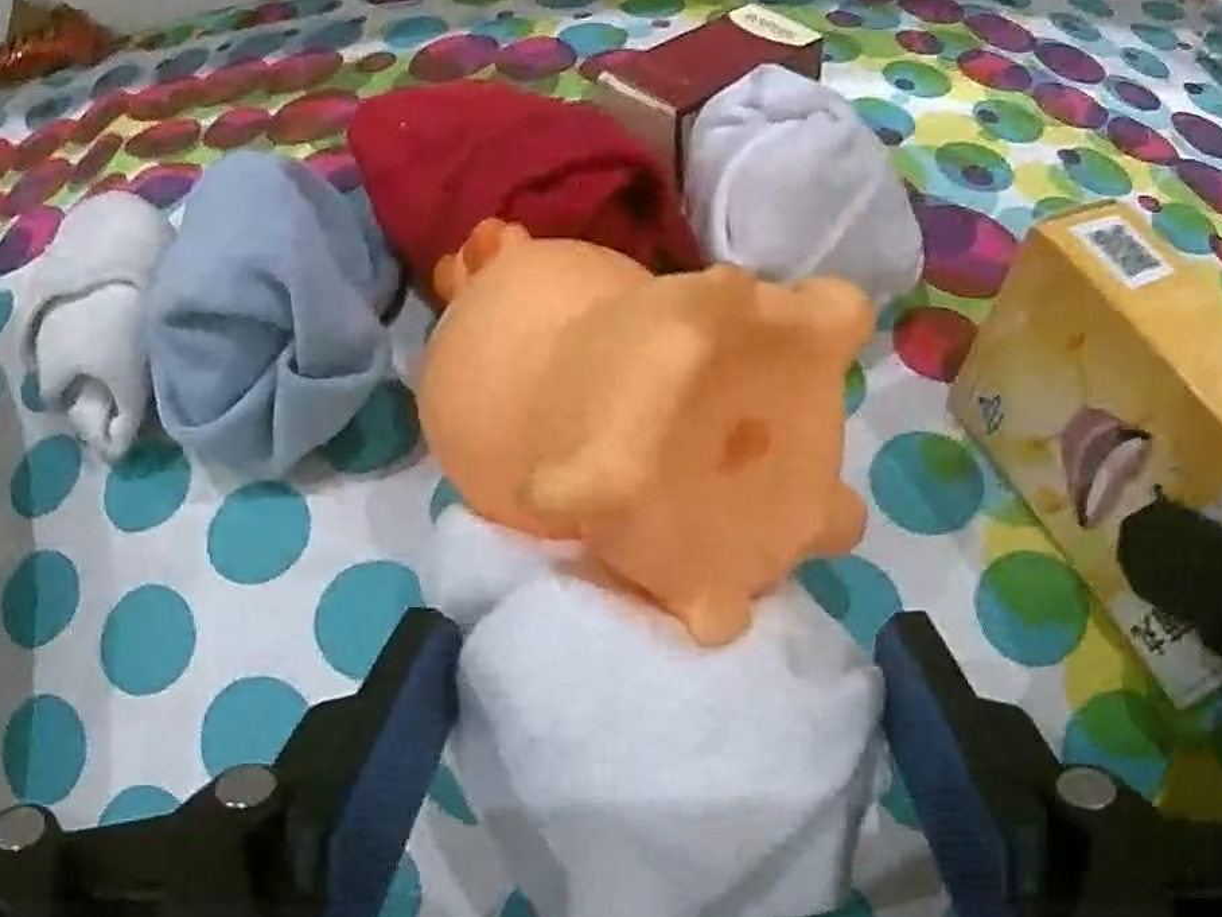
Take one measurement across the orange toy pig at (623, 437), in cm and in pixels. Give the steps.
Actual span ≈ 6.0 cm
Edges: (418, 404), (843, 473)
Apparent span = √((843 − 418)² + (473 − 404)²) = 431 px
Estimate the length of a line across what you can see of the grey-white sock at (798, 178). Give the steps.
Actual span ≈ 4.3 cm
Edges: (687, 149), (914, 210)
Apparent span = √((914 − 687)² + (210 − 149)²) = 235 px
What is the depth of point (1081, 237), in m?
0.121
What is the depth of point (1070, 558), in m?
0.134
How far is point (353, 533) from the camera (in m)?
0.142
